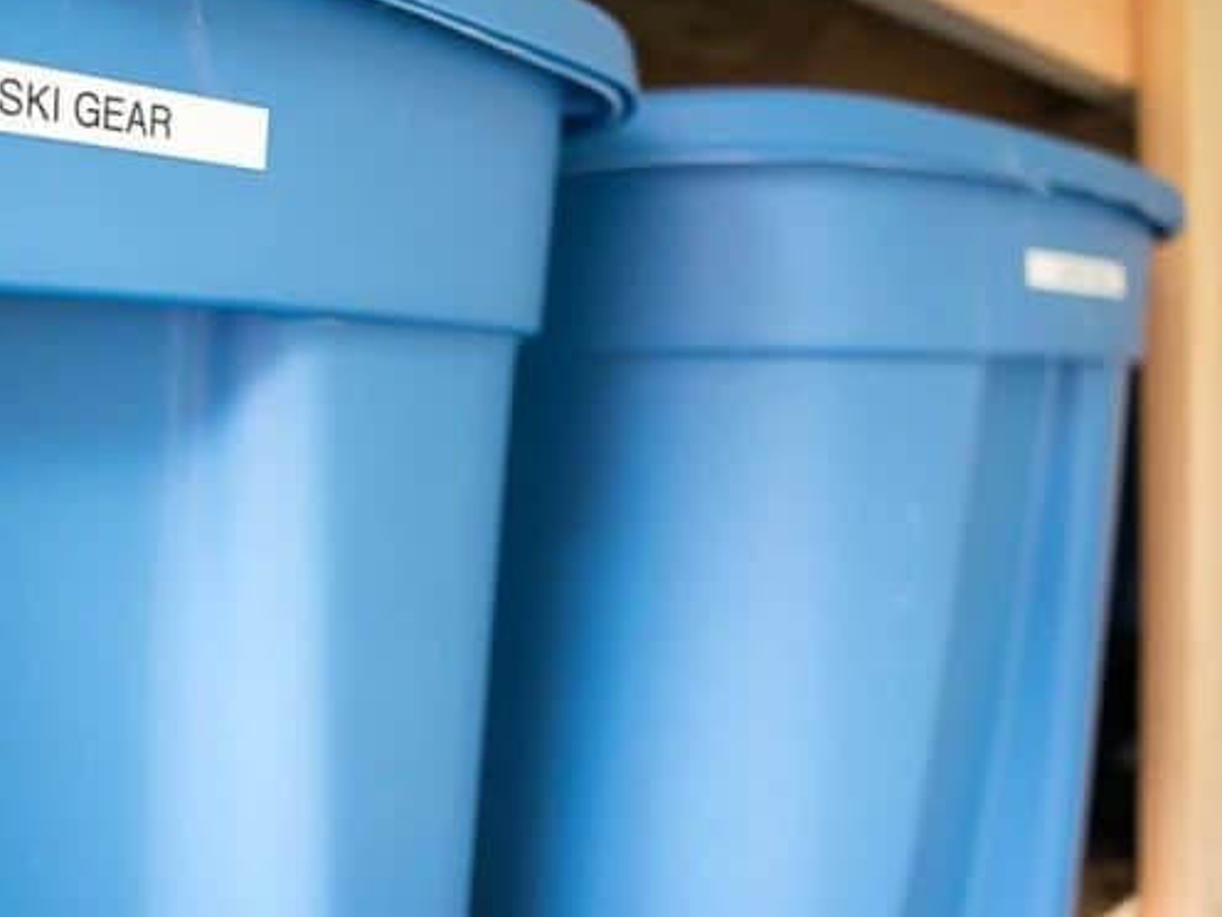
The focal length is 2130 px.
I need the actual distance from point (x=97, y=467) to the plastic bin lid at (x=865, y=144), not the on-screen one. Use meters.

0.550

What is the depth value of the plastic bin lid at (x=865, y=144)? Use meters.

1.349

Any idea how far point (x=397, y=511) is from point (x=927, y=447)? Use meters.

0.428

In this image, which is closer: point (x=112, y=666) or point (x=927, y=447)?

point (x=112, y=666)

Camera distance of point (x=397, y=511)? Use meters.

1.161

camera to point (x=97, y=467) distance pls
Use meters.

1.082

